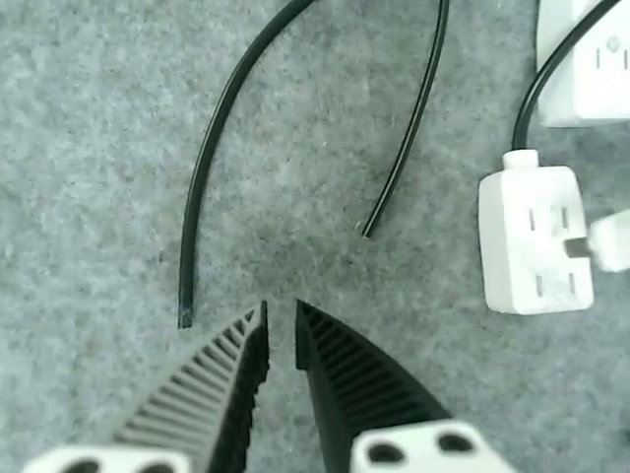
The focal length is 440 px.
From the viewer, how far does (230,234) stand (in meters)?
0.150

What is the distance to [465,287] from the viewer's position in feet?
0.536

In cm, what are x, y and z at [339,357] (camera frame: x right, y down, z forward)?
(0.6, 2.9, 10.7)

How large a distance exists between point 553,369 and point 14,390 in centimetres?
18.7

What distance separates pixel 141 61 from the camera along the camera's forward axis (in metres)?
0.146

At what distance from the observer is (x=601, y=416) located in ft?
0.566

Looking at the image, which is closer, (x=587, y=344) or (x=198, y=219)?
(x=198, y=219)

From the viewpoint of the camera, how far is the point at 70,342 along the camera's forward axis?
0.465ft

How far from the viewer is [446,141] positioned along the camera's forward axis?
0.163 meters

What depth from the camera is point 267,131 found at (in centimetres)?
15.3

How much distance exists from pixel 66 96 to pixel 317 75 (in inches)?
3.23

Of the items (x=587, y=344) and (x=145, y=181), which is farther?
(x=587, y=344)

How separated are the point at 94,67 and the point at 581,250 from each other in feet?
0.532

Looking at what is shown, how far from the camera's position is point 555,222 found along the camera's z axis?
0.484ft

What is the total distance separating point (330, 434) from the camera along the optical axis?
9.1 cm

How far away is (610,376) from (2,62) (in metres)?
0.242

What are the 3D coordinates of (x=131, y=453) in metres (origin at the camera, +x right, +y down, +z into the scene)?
(-0.029, 0.034, 0.071)

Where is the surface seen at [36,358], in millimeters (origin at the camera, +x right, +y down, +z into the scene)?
(-87, 38, 140)

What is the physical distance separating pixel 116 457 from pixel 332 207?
0.104 metres

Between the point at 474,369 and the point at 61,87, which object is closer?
the point at 61,87

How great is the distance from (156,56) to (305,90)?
5.0 cm
